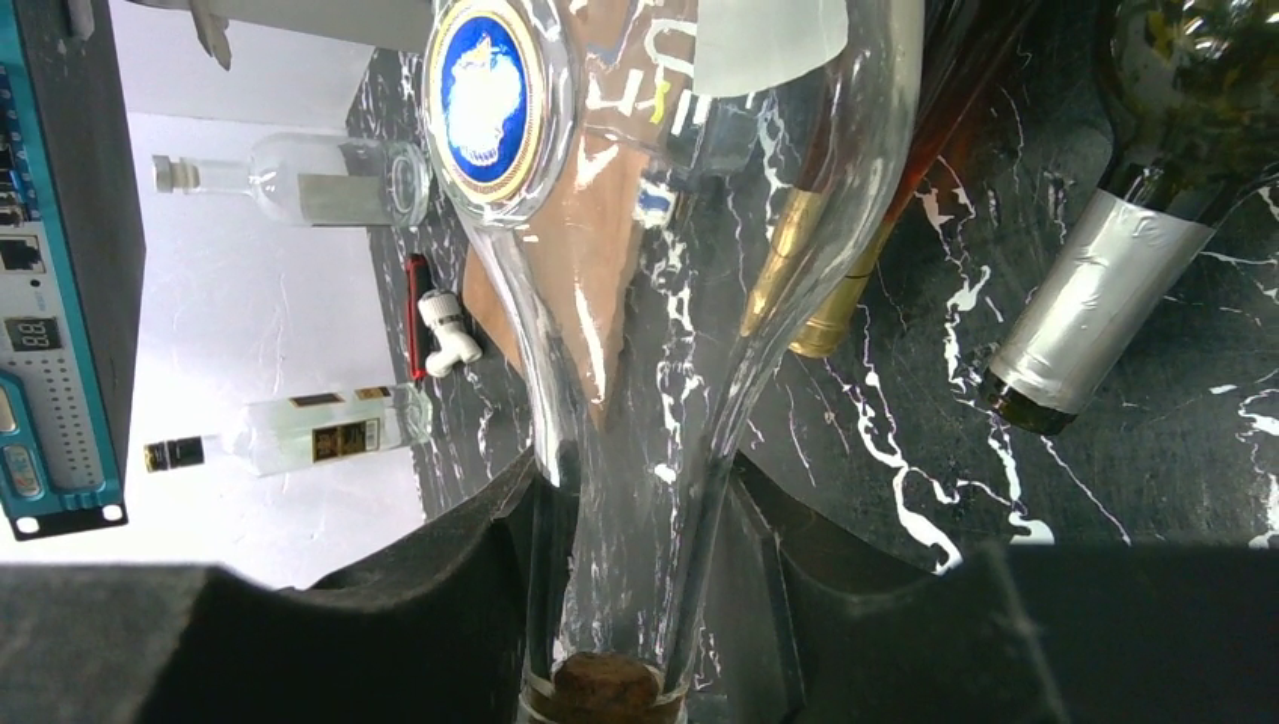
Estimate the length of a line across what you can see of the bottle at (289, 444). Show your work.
Actual size ≈ 7.7 cm
Endpoints: (283, 400), (294, 470)
Size in the image = √((294 - 283)² + (470 - 400)²) = 71 px
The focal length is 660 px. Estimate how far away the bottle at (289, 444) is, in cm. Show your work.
Depth = focal length × actual size / size in the image = 660 × 7.7 / 71 = 71.6 cm
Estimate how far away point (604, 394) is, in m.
0.104
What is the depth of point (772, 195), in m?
0.099
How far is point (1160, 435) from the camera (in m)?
0.217
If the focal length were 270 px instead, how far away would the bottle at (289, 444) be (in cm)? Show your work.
Depth = focal length × actual size / size in the image = 270 × 7.7 / 71 = 29.3 cm
